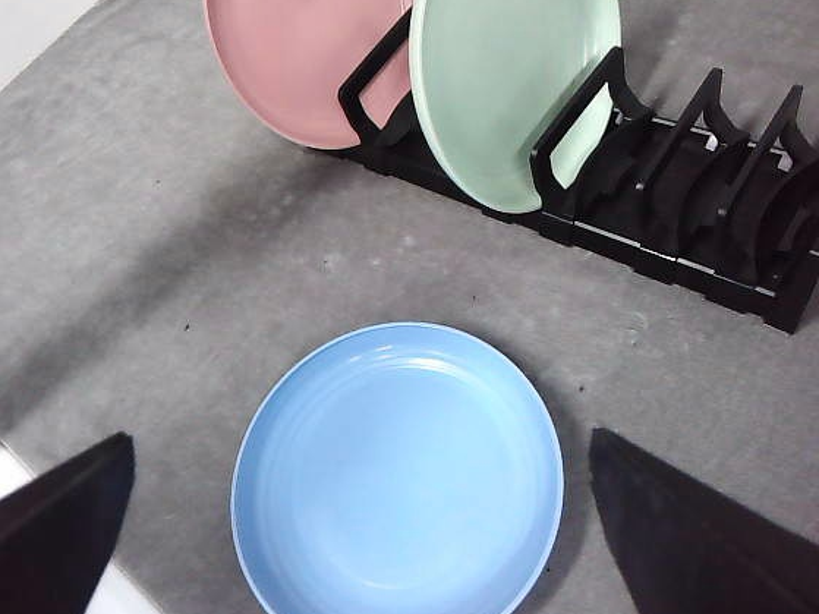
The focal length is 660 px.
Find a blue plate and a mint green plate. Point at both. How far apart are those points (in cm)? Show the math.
Blue plate: pixel (397, 500), depth ≈ 39.3 cm
Mint green plate: pixel (514, 21), depth ≈ 43.4 cm
Offset in the image plane ≈ 31.1 cm
Depth offset = 43.4 - 39.3 = 4.1 cm
Total distance = sqrt(offset in the image plane^2 + depth offset^2) = sqrt(31.1^2 + 4.1^2) = 31.4 cm
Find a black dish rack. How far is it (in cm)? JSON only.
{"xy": [687, 230], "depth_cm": 41.3}
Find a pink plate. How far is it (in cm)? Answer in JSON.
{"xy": [296, 10], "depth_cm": 52.3}
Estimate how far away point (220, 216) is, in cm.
57.9
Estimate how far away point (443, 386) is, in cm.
42.2
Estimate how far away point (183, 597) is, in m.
0.410
